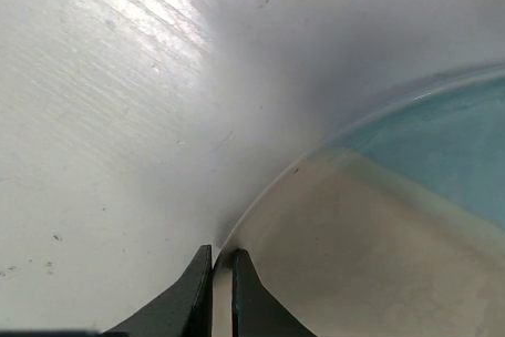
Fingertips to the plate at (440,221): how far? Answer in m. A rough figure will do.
0.07 m
